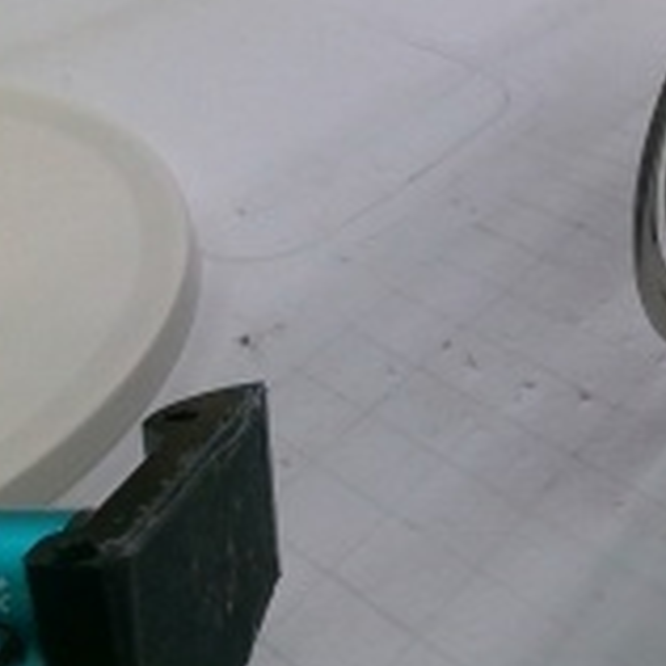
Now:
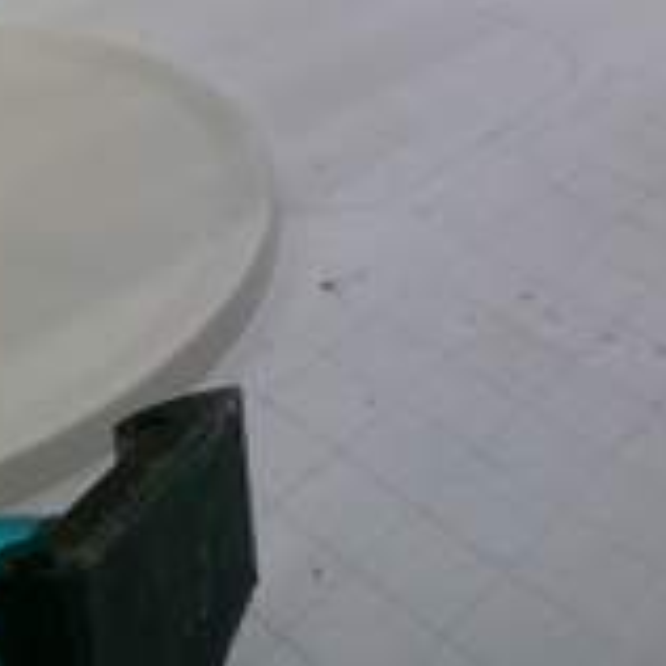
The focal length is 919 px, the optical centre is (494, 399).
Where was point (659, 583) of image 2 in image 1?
[571, 643]
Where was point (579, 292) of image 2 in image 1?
[501, 337]
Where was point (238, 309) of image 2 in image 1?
[150, 371]
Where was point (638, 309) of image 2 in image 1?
[560, 353]
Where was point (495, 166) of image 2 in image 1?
[420, 206]
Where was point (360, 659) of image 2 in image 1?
out of view
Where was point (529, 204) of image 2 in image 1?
[453, 245]
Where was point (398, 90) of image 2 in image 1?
[325, 129]
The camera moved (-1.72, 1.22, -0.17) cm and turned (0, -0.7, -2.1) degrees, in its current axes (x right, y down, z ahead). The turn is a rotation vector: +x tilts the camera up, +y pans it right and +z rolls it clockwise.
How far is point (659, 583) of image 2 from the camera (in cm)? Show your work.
Match in image 1: (571, 643)
Lens distortion: small
With the camera's turn undone = (571, 643) rotated by (0, 0.7, 2.1) degrees = (573, 646)
Parallax in x = 573 − 659 = -86 px
Pixels from centre = 573 − 494 = 79 px
Depth = (focal length × move right − pixels from centre × move ahead) ÷ parallax = (919 × (-1.72) − 79 × (-0.17)) ÷ (-86) = (-1580.68 − (-13.43)) ÷ (-86) = -1567.25 ÷ (-86) = 18.2 cm
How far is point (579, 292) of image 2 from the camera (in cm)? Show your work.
Match in image 1: (501, 337)
Lens distortion: small
With the camera's turn undone = (501, 337) rotated by (0, 0.7, 2.1) degrees = (514, 337)
Parallax in x = 514 − 579 = -65 px
Pixels from centre = 514 − 494 = 20 px
Depth = (focal length × move right − pixels from centre × move ahead) ÷ parallax = (919 × (-1.72) − 20 × (-0.17)) ÷ (-65) = (-1580.68 − (-3.4)) ÷ (-65) = -1577.28 ÷ (-65) = 24.3 cm
